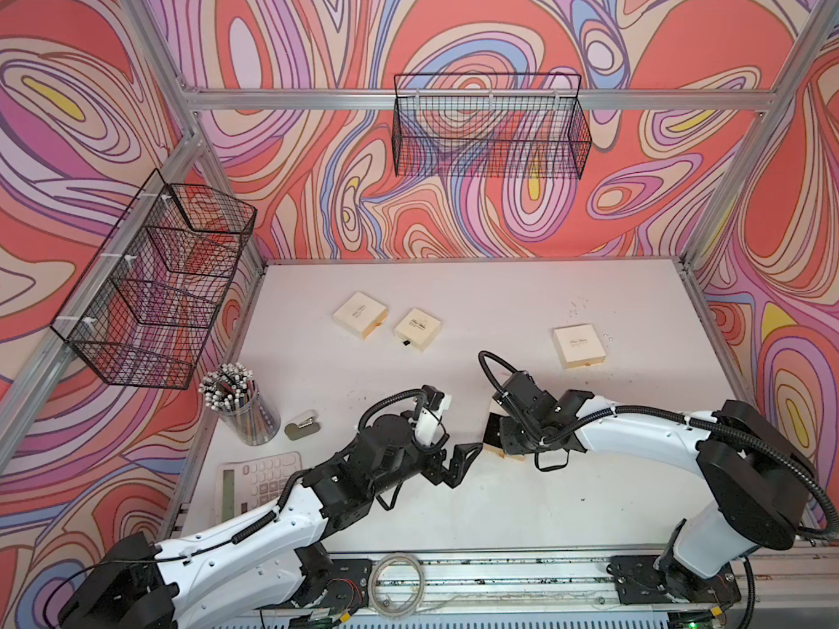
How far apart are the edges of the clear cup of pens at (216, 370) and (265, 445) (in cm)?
18.9
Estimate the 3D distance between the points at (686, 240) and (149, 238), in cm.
123.8
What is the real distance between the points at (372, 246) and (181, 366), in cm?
64.9
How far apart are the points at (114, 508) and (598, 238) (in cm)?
117.6
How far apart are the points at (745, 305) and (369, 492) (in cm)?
92.5
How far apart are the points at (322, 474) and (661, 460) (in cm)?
43.0
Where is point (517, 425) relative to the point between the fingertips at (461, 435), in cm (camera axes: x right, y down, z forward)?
10.0, -1.5, 1.3
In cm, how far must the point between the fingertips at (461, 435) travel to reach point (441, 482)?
10.5
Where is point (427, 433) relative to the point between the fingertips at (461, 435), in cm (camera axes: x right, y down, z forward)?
-5.5, -3.1, -9.4
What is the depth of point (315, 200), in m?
1.11
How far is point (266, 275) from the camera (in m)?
1.21
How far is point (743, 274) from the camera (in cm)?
104.0
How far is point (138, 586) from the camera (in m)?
0.47
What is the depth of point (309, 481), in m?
0.59
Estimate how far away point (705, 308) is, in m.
1.19
